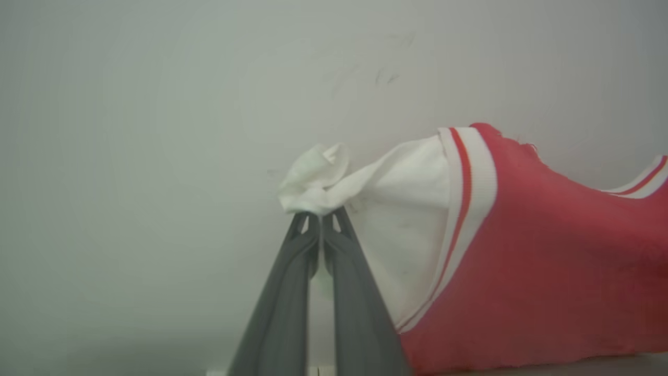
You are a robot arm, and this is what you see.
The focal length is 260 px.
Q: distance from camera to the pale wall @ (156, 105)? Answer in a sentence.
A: The pale wall @ (156, 105) appears at a camera distance of 24.3 cm.
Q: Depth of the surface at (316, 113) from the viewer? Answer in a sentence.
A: The surface at (316, 113) sits 24.5 cm from the camera.
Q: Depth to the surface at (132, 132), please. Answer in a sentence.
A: Along the camera's viewing axis, the surface at (132, 132) is 25.4 cm out.
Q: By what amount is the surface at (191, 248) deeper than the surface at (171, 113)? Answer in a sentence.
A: The distance from the camera to the surface at (191, 248) exceeds that to the surface at (171, 113) by 3.9 cm.
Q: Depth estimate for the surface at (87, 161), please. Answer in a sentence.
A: The scene depth at the surface at (87, 161) is 26.5 cm.
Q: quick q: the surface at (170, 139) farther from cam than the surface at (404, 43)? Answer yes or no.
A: Yes
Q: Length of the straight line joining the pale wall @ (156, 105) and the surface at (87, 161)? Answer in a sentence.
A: Measured in 3D, the distance from the pale wall @ (156, 105) to the surface at (87, 161) is 11.0 cm.
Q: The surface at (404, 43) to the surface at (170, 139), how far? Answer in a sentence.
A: The surface at (170, 139) lies at a distance from the surface at (404, 43) of about 24.3 cm.
